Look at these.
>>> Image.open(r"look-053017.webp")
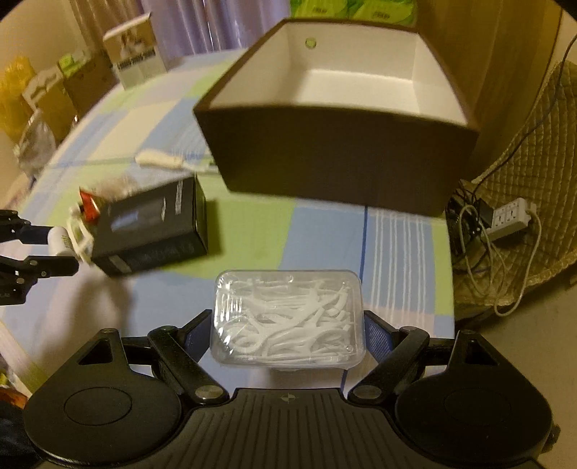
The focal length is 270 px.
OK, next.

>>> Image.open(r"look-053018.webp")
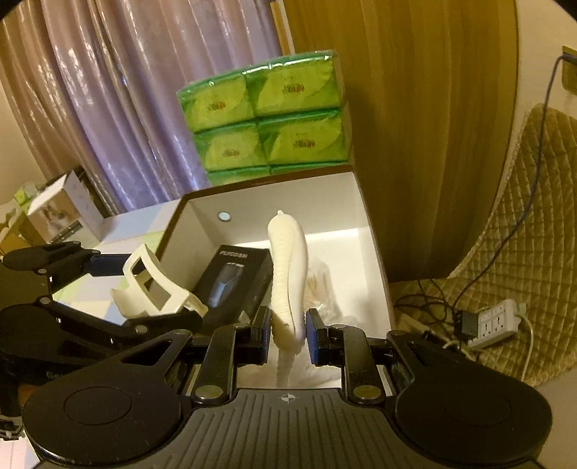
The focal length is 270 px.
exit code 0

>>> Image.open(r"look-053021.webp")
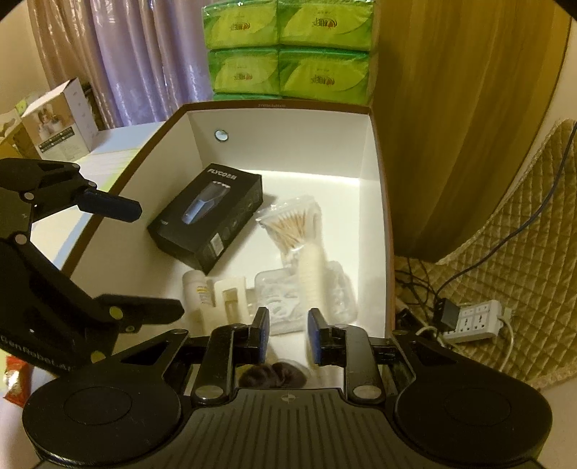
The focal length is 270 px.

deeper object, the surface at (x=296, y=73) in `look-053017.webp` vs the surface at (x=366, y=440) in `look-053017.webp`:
The surface at (x=296, y=73) in `look-053017.webp`.
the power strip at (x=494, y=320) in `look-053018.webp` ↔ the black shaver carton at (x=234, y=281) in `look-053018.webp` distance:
21.3 inches.
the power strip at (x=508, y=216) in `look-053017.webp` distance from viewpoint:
19.2 inches.
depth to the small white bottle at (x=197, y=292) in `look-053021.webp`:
9.9 inches.
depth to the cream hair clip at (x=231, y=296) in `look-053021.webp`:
9.8 inches.
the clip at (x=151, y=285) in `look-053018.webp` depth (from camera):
7.5 inches.
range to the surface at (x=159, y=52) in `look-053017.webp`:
19.8 inches.
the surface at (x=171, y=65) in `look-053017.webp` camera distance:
23.3 inches.
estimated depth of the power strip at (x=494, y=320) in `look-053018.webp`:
17.6 inches.
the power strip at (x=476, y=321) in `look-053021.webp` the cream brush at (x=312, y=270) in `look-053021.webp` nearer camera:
The cream brush.
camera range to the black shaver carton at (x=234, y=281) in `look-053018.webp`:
13.3 inches.
